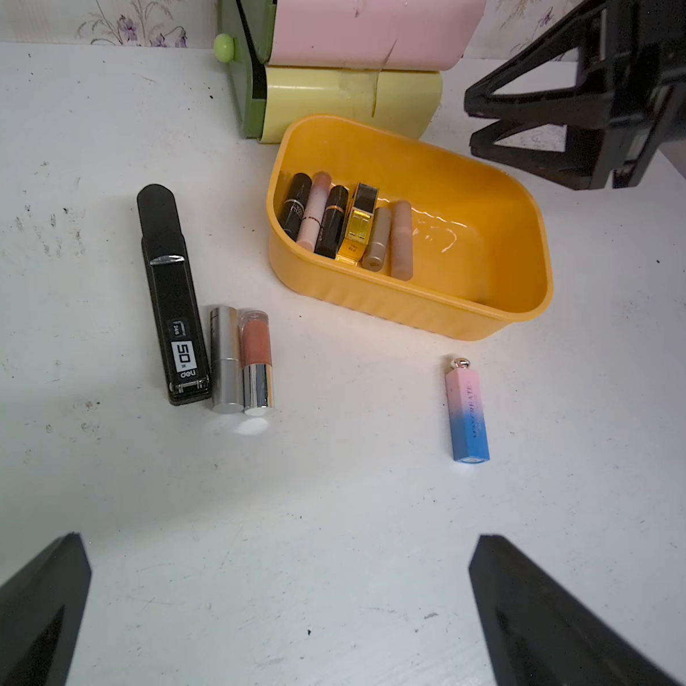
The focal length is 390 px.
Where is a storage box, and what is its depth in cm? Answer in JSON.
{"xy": [479, 287], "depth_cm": 38.4}
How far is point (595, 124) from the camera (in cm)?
20.8
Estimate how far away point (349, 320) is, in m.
0.342
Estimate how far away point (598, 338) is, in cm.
39.3
